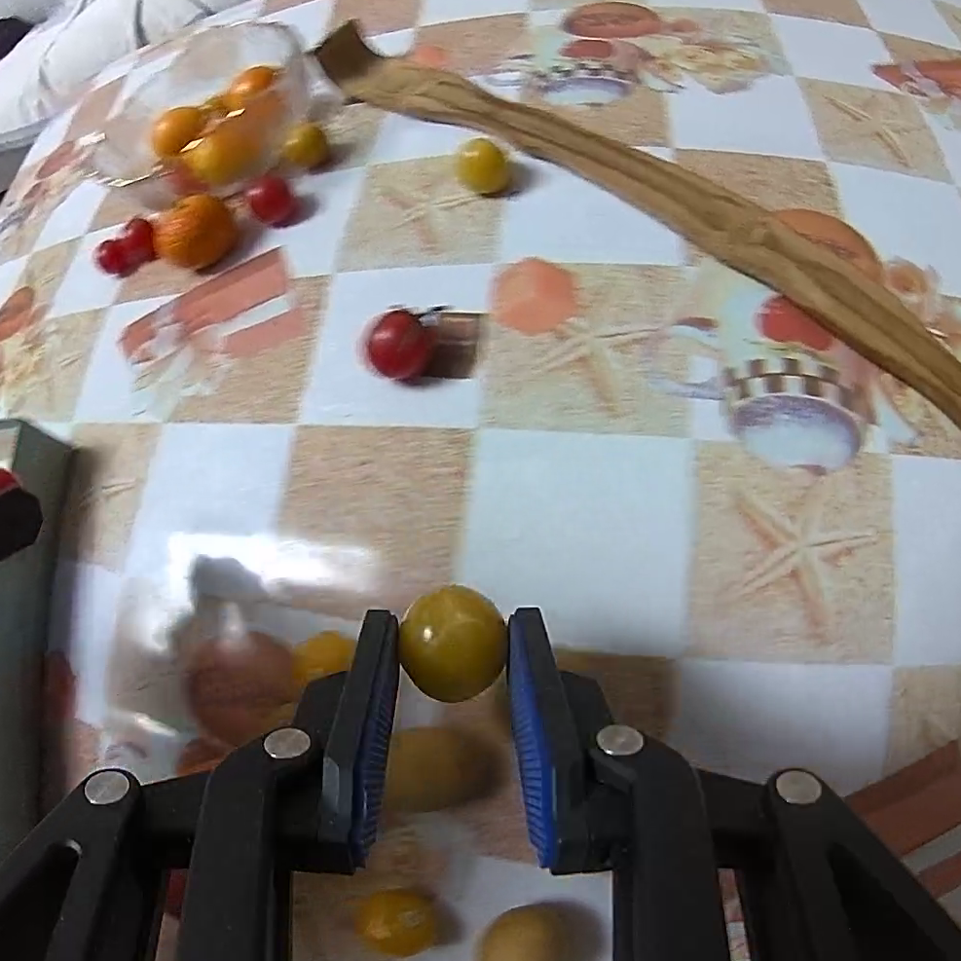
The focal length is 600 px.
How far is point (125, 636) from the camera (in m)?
0.200
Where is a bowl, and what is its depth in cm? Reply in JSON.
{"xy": [211, 57], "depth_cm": 26.1}
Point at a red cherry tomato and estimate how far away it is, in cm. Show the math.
Pixel: (401, 343)
Endpoints: (384, 376), (414, 315)
Size in pixels = √((414 − 384)² + (376 − 315)²) = 68 px
Physical size ≈ 2.2 cm
Depth = focal length × physical size / size in pixels = 600 × 2.2 / 68 = 19.4 cm
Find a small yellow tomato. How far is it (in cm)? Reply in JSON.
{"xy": [395, 923], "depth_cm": 13.0}
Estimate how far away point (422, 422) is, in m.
0.193
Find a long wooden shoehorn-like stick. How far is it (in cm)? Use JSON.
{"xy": [725, 225], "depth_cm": 17.4}
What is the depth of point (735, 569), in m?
0.152
